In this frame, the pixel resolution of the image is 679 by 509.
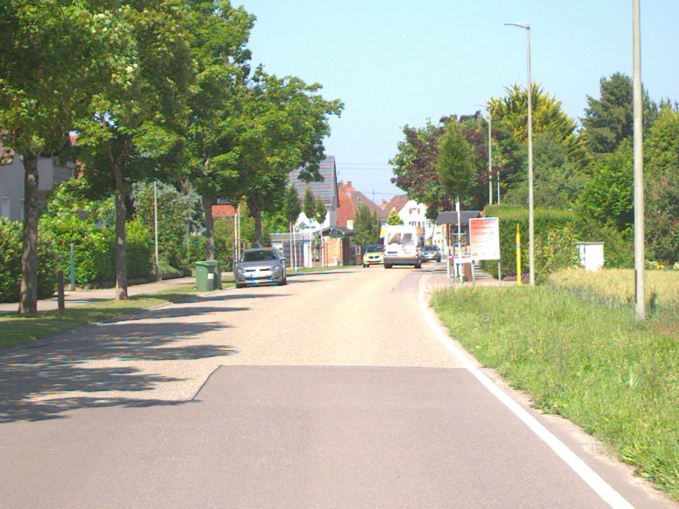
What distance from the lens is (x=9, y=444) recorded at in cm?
1552

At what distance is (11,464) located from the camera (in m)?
14.1

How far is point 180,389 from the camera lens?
21.0m

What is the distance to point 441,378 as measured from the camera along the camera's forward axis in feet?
74.6

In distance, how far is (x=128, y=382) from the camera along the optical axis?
22226 mm

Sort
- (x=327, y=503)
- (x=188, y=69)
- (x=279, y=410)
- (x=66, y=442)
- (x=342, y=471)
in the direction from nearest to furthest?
(x=327, y=503) < (x=342, y=471) < (x=66, y=442) < (x=279, y=410) < (x=188, y=69)

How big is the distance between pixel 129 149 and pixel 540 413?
127 feet

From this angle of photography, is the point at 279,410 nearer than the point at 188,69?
Yes

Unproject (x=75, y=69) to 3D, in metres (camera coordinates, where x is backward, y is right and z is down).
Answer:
(-32.80, -4.17, -2.91)

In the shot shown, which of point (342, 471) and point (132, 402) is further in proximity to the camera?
point (132, 402)

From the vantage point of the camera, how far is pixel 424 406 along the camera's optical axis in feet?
61.5

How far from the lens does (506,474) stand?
43.6 ft

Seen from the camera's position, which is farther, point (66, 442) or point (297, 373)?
point (297, 373)

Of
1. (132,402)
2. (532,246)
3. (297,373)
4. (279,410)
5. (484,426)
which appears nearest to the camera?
(484,426)

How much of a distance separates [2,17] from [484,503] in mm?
15640

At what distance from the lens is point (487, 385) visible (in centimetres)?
2141

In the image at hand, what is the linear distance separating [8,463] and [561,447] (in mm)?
3960

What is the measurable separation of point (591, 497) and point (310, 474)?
2.00 meters

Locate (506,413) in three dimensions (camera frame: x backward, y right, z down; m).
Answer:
(-18.05, 1.46, 1.38)

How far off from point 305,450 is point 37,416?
161 inches

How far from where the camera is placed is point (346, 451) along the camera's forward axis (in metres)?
14.7

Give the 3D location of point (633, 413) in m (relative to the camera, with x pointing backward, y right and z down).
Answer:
(-15.84, 2.25, 1.21)

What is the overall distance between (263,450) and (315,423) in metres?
2.17
